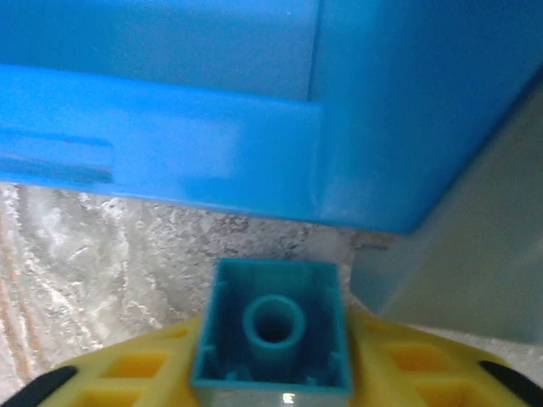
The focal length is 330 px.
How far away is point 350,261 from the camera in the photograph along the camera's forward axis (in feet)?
0.31

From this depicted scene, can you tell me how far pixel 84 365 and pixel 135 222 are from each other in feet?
0.14

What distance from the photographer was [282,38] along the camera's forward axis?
0.317 feet

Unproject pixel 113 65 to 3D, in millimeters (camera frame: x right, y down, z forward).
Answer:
(-49, -42, 101)

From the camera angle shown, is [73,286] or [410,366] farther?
[73,286]

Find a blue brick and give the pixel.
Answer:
[273, 322]

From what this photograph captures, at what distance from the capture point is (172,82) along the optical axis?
0.10 m

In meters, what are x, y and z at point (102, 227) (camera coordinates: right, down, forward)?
(-0.051, 0.007, 0.098)

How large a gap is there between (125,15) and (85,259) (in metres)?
0.07

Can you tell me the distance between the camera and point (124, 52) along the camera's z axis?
0.331 feet

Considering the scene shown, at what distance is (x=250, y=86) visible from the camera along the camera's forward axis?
0.323 ft

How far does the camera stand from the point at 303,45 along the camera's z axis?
9.5 cm

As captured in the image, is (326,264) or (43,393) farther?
(326,264)

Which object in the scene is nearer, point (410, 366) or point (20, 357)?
point (410, 366)

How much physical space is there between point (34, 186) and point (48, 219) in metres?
0.01

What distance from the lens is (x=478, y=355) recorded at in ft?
0.21

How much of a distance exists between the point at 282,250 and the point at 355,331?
0.03 metres

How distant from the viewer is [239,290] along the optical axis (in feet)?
0.29
